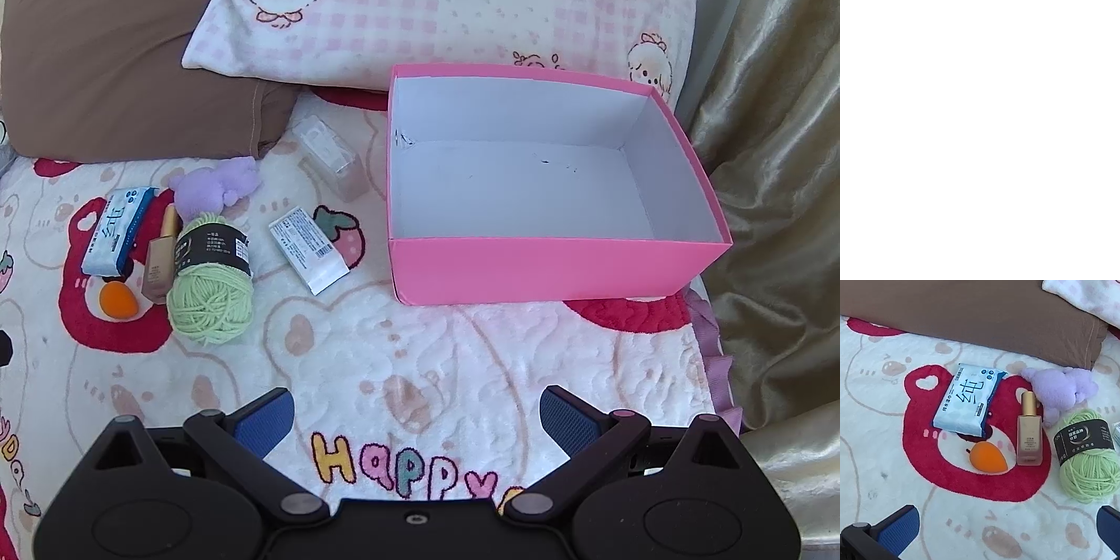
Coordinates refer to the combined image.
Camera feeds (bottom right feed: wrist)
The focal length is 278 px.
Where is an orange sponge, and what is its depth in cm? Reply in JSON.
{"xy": [988, 457], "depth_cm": 36.6}
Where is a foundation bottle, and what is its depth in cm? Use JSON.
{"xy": [1029, 434], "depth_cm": 37.8}
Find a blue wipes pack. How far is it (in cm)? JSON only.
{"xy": [967, 399], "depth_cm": 40.9}
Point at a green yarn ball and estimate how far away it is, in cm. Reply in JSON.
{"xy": [1090, 458], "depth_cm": 31.5}
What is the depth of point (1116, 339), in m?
0.484
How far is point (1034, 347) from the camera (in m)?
0.446
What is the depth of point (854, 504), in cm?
35.0
